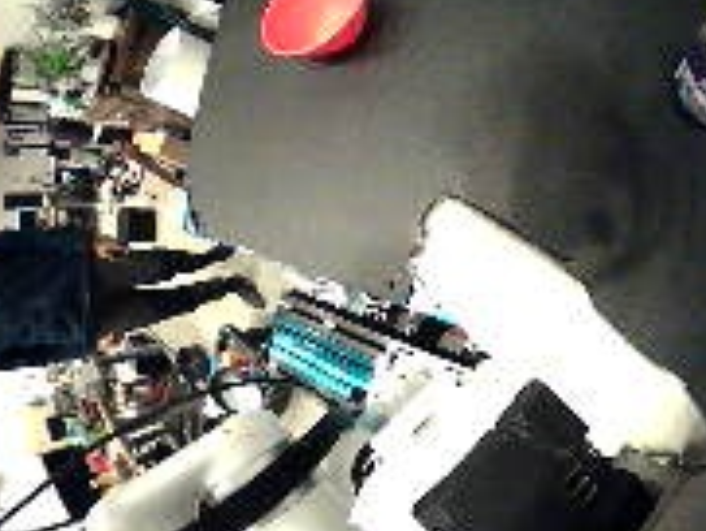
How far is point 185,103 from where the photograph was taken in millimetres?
961

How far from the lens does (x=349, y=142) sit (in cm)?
40.6

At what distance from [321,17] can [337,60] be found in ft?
0.305

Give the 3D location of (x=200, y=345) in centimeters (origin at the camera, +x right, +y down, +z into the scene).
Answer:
(-123.5, 65.1, 220.3)

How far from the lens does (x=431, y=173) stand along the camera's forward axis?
35.3cm

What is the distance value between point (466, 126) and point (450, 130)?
19mm

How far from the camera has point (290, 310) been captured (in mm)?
587

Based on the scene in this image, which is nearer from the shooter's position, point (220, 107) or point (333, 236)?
point (333, 236)

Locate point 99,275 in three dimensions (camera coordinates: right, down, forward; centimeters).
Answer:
(-108.4, 2.6, 101.8)

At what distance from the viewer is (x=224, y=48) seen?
0.550 metres

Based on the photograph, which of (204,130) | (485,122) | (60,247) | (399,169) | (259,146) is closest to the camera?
(485,122)

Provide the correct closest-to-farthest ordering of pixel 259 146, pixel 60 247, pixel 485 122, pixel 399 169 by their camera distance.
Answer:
pixel 485 122
pixel 399 169
pixel 259 146
pixel 60 247

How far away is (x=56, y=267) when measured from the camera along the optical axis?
830mm

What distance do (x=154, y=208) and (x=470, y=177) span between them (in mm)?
3152

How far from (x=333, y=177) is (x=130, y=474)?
1.863 meters

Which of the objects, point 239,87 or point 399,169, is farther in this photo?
point 239,87

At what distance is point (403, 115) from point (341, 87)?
0.114 m

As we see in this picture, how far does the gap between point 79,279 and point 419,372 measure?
51.11 inches

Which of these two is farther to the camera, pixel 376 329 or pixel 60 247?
pixel 60 247

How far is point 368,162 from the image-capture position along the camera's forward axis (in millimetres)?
392

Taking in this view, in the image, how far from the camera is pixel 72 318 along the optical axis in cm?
86.9

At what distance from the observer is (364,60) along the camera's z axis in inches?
15.25

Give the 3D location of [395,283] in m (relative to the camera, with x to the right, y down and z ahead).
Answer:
(0.055, 0.022, 0.381)
